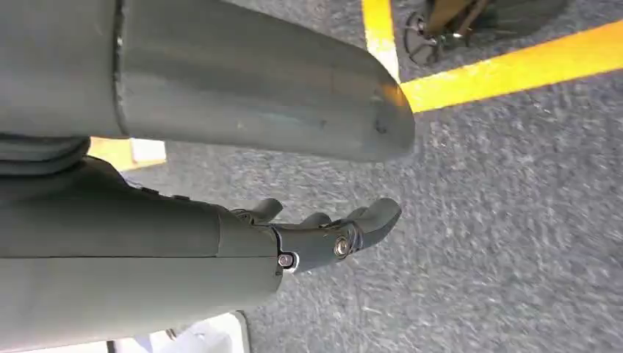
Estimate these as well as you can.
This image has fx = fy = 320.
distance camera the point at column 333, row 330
Around 67.6 centimeters.
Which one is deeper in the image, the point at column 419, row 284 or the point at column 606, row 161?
The point at column 419, row 284.
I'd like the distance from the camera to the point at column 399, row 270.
Around 55.8 centimeters.
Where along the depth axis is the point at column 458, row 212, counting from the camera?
Around 47.8 centimeters.
